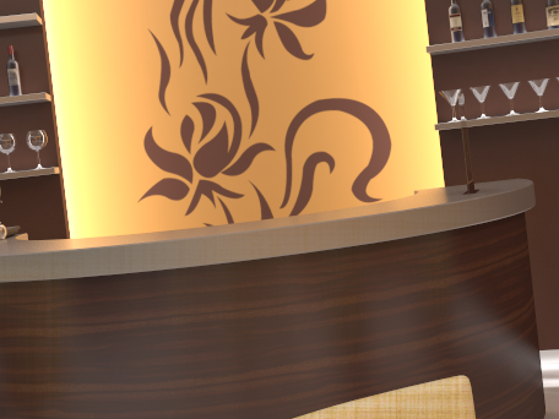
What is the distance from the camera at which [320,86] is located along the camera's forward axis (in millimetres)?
6916

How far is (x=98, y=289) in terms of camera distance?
150 inches

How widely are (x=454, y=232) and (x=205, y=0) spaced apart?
336 cm

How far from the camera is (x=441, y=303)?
407 cm

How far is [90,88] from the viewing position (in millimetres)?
7037

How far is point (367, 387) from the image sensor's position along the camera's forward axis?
3894 mm

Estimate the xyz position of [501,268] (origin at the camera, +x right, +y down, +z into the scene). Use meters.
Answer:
(0.88, 0.24, 4.37)

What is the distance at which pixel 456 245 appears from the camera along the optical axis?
4.13 metres

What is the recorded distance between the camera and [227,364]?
12.4ft

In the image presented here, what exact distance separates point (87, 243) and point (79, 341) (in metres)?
0.38

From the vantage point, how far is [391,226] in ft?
12.7

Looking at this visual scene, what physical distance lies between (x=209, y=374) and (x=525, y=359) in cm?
145

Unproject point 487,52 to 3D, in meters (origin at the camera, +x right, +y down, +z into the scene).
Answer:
(1.15, -0.87, 6.03)

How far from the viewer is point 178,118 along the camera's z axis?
7.00 metres

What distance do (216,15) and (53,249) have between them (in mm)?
3381

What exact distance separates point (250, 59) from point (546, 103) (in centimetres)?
194

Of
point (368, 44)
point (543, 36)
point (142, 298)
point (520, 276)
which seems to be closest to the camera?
point (142, 298)

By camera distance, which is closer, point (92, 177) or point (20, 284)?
point (20, 284)

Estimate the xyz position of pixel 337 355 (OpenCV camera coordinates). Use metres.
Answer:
(0.20, 0.51, 3.85)

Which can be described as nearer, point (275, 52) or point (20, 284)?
point (20, 284)

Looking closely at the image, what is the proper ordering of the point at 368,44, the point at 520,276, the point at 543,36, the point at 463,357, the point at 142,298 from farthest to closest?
the point at 368,44
the point at 543,36
the point at 520,276
the point at 463,357
the point at 142,298

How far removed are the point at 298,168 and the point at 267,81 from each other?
0.59 metres

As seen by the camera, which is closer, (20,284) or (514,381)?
(20,284)
